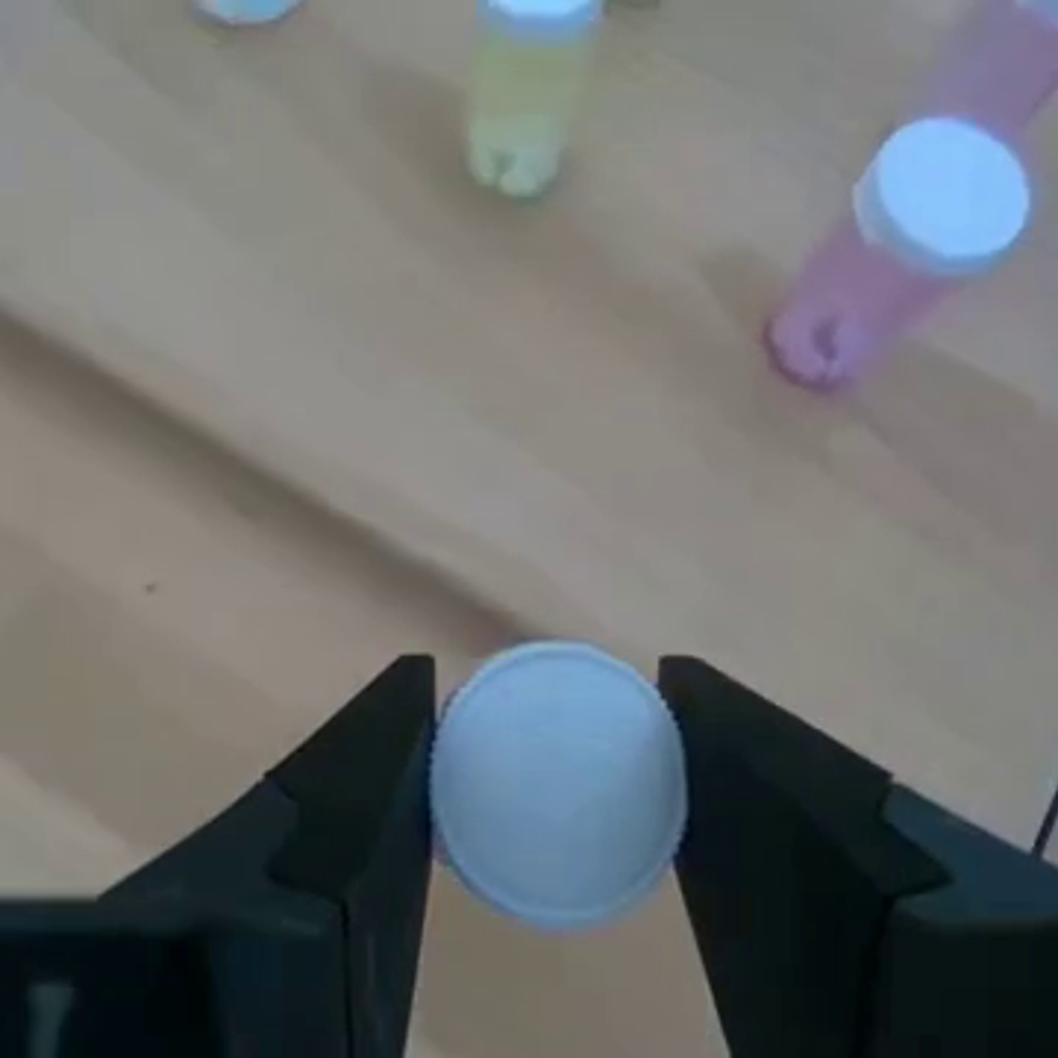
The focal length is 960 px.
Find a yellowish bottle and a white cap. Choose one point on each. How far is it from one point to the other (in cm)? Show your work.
Yellowish bottle: pixel (551, 57), depth: about 17.8 cm
White cap: pixel (559, 753), depth: about 9.4 cm
Offset across the image: about 11.0 cm
Depth offset = 17.8 - 9.4 = 8.4 cm
Straight-line distance = sqrt(offset across the image^2 + depth offset^2) = sqrt(11.0^2 + 8.4^2) = 13.8 cm
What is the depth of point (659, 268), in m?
0.22
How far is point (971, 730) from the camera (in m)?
0.20
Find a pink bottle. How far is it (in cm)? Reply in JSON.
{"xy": [930, 230], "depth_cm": 15.7}
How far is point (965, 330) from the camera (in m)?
0.22
